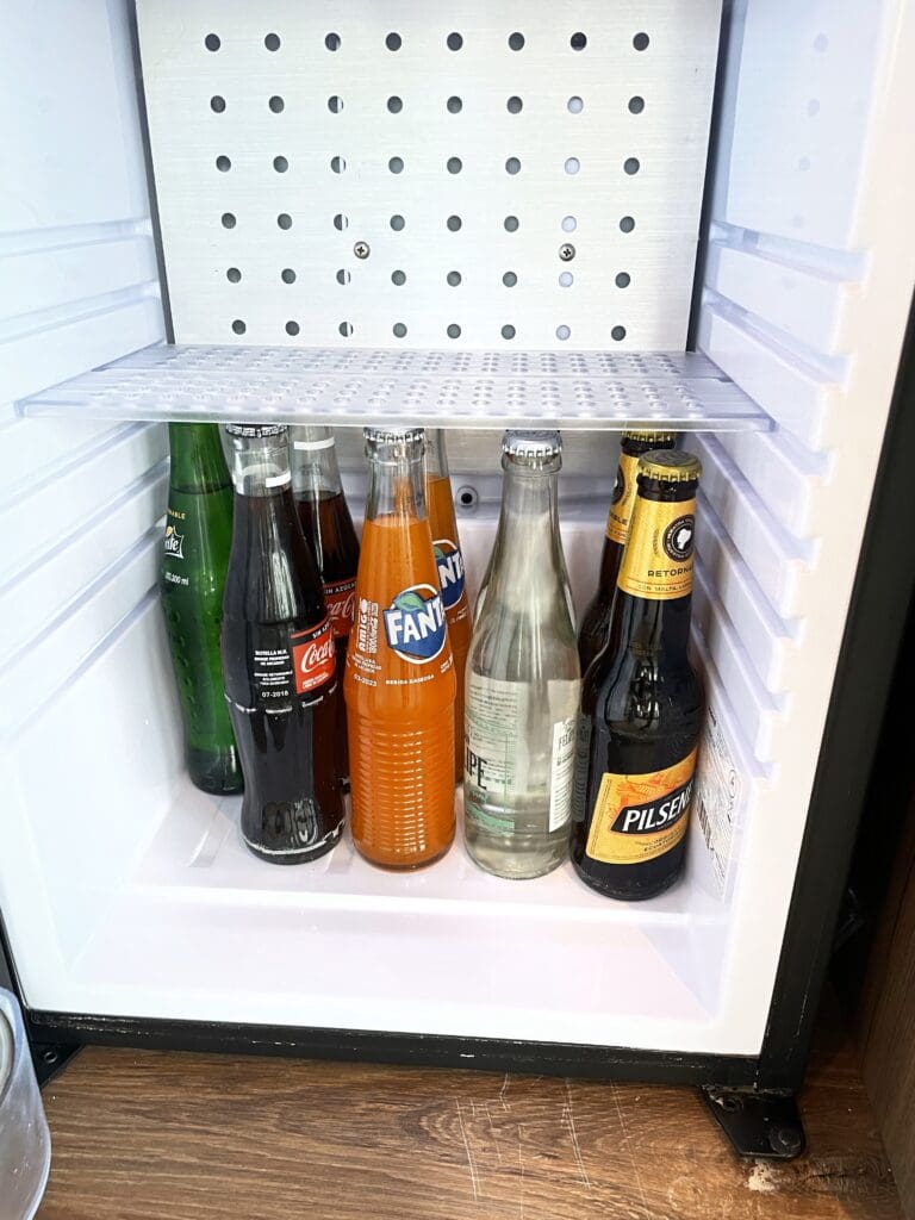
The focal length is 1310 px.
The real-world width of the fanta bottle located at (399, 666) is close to five centimetres.
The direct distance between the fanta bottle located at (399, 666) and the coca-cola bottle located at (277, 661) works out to six centimetres.
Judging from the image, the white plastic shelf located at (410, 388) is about thirty-four centimetres long.
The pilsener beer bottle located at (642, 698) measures six centimetres across.
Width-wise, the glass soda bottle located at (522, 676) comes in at six centimetres.
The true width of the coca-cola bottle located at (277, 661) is six centimetres.
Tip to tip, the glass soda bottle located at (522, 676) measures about twenty-three centimetres.
